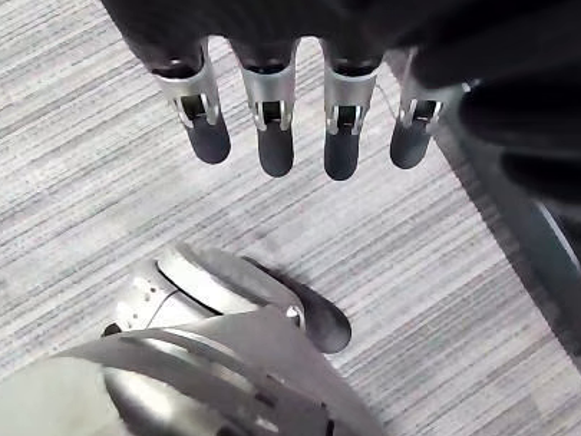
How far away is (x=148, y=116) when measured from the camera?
602mm

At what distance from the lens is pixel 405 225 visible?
583 mm

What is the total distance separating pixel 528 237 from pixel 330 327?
0.897 feet

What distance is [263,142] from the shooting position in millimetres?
173

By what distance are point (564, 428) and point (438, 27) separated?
65.1cm

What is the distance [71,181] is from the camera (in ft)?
1.92

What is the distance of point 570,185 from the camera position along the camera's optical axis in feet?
0.23

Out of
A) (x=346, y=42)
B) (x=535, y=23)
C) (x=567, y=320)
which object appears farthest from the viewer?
(x=567, y=320)

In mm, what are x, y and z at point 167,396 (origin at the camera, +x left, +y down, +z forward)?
(39, 56, 135)

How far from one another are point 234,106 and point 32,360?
0.41 metres

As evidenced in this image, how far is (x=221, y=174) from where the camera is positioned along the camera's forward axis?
1.939ft

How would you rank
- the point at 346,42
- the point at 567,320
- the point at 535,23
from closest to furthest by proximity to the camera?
the point at 535,23
the point at 346,42
the point at 567,320

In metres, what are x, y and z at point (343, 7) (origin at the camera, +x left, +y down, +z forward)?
(-0.009, -0.033, 0.074)

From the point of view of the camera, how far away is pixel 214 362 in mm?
179

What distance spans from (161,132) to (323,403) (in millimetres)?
491

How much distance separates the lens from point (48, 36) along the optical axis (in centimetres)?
61.7

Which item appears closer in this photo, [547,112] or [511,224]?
[547,112]

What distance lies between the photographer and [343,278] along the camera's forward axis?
0.57m

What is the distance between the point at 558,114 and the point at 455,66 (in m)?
0.02

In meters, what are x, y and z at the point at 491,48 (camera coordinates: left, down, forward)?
(-0.029, -0.024, 0.064)

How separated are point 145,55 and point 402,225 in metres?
0.51

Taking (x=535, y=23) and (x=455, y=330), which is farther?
(x=455, y=330)

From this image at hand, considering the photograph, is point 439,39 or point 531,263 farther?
point 531,263
